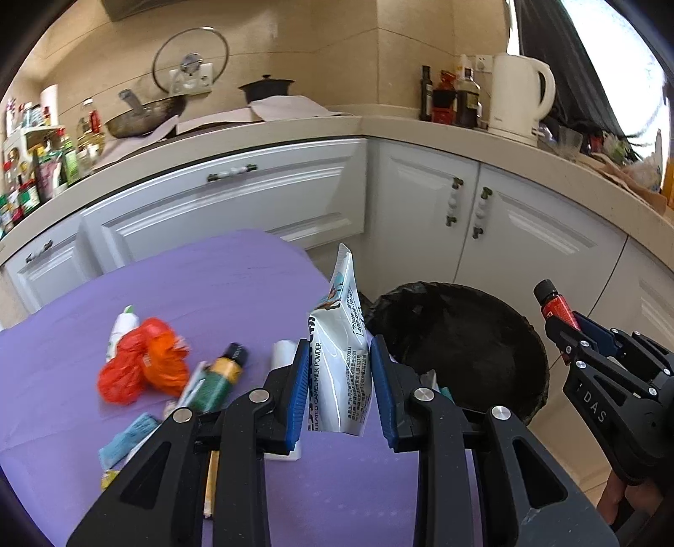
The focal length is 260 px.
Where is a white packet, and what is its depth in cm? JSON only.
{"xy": [340, 381], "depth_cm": 10.7}
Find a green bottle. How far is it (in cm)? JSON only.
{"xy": [223, 373], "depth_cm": 17.3}
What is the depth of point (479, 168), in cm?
44.6
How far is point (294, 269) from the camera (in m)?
0.311
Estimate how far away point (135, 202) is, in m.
0.410
